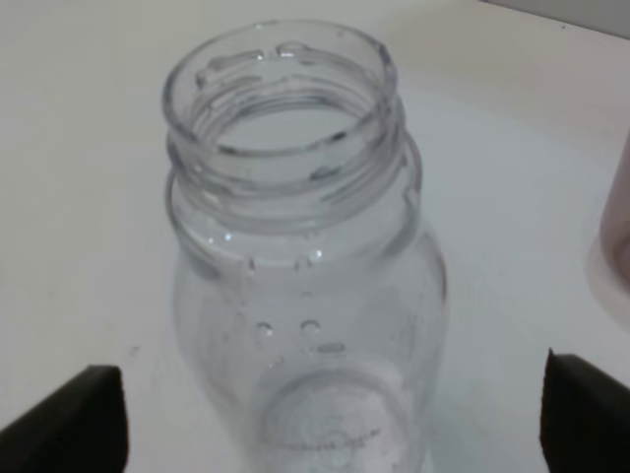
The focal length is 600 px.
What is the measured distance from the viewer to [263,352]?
0.255 meters

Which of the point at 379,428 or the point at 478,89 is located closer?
the point at 379,428

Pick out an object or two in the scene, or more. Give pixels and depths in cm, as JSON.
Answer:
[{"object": "bottle", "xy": [304, 266], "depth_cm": 28.3}]

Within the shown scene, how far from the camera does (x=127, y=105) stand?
0.371 meters

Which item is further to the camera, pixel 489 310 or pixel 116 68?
pixel 116 68

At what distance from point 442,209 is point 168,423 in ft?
0.539

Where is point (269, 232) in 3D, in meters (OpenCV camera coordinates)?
(-0.024, -0.003, 0.302)

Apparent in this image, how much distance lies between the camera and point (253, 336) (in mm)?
261

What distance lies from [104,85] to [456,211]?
0.237m

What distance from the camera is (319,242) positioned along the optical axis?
0.964ft

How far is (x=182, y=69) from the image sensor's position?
38.7cm

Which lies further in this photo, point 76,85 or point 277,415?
point 76,85

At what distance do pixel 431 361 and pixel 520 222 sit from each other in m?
0.092

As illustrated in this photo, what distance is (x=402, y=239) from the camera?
0.291 meters

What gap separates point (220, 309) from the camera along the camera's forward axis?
271mm

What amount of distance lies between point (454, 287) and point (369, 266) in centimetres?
4.0

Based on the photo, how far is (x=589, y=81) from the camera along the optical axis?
14.48 inches

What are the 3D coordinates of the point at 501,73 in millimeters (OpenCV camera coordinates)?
(116, -103, 380)
